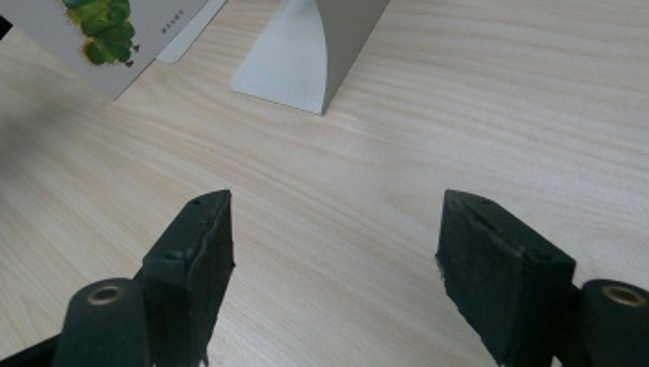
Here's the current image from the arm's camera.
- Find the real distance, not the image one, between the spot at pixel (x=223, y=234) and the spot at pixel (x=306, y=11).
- 248 mm.
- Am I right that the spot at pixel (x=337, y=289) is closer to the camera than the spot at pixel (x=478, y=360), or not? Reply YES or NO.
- NO.
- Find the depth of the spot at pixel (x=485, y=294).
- 82 mm.
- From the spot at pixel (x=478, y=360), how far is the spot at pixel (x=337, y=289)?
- 70 mm.
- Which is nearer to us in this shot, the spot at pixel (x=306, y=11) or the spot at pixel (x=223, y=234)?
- The spot at pixel (x=223, y=234).
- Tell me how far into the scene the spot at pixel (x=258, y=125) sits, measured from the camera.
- 263 mm.
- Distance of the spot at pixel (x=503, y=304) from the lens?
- 76 mm.
